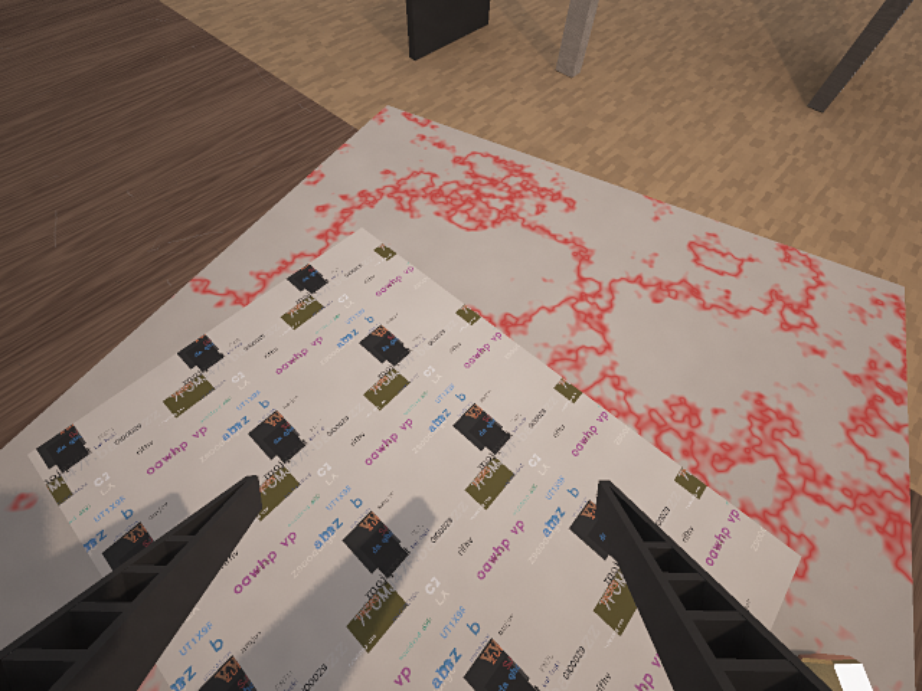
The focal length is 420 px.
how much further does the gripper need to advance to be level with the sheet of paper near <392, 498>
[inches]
The sheet of paper near <392, 498> is 2.2 in ahead.
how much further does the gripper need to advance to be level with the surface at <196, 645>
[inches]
The surface at <196, 645> is 0.5 in ahead.
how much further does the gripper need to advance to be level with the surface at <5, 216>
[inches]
The surface at <5, 216> is 6.9 in ahead.
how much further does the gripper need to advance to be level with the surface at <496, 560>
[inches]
The surface at <496, 560> is 1.5 in ahead.
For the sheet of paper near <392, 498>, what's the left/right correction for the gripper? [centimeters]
2.2 cm to the left, roughly.
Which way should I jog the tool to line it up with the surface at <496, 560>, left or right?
From what I can see, right.
